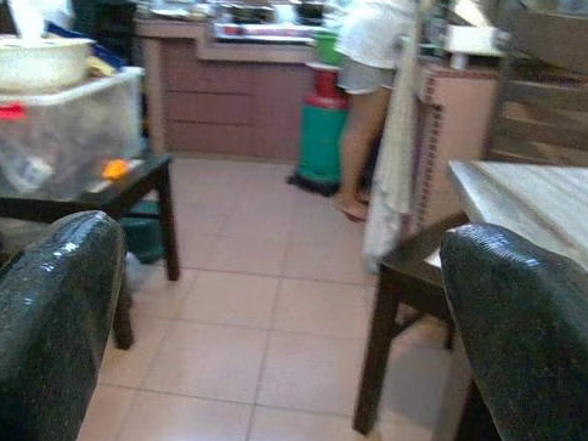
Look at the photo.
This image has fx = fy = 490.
foreground pick, the point at [514, 46] vs the point at [73, 395]: the point at [73, 395]
Distance (the point at [69, 153], the point at [535, 75]): 996 mm
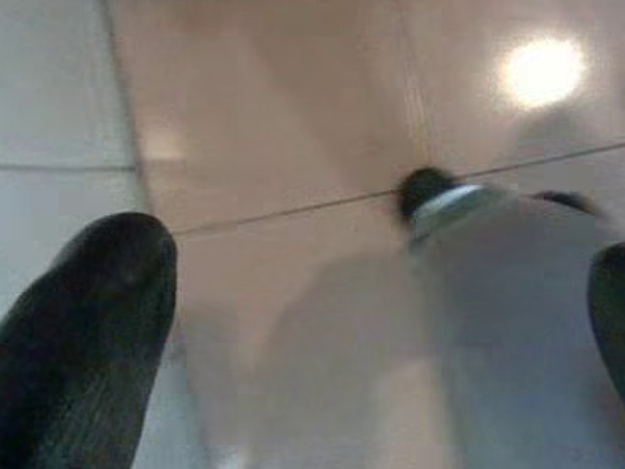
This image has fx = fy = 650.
Distance (the point at [34, 145], the point at [180, 114]): 176 mm
